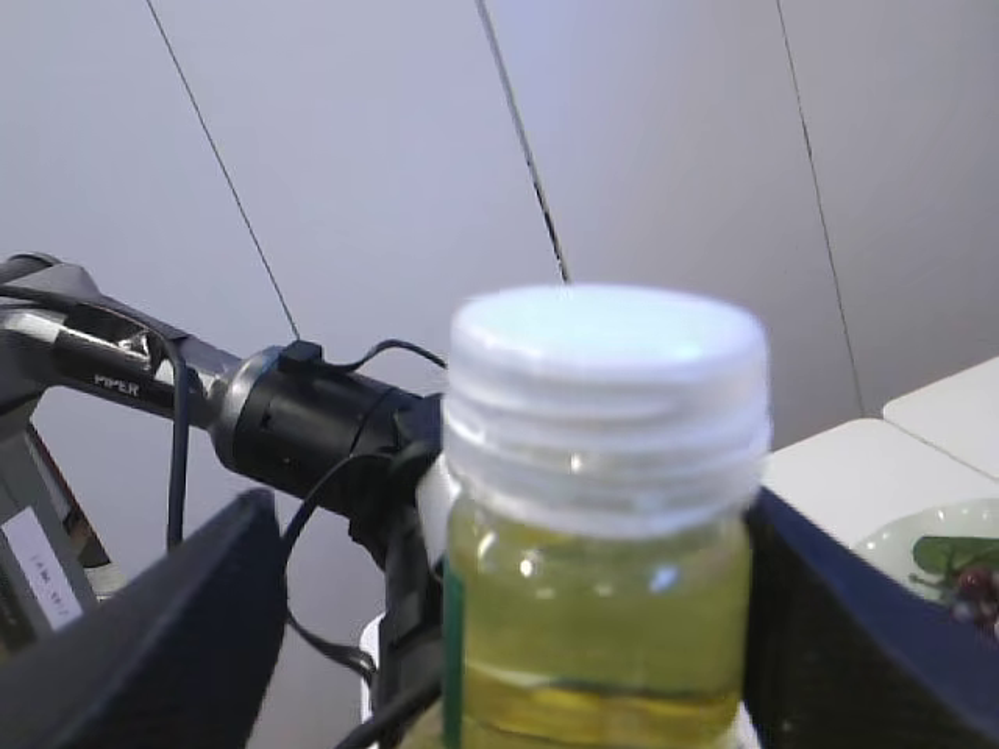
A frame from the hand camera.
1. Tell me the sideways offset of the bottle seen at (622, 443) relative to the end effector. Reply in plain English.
The sideways correction needed to align the end effector with the bottle seen at (622, 443) is 1.5 cm right.
